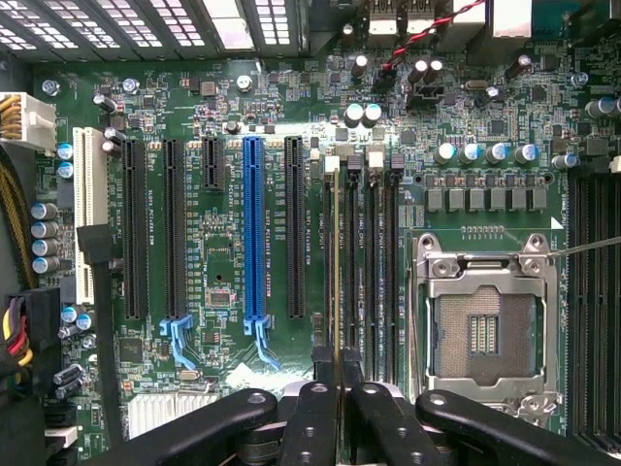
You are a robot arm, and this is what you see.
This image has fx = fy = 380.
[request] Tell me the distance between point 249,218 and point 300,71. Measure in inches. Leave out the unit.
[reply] 3.1
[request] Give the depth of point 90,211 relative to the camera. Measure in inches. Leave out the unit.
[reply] 7.2
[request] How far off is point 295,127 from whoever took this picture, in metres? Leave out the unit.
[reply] 0.195
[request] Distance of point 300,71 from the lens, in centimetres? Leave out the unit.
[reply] 19.4
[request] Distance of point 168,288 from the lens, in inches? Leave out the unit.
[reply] 7.4
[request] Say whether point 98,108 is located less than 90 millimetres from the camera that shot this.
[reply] Nope.
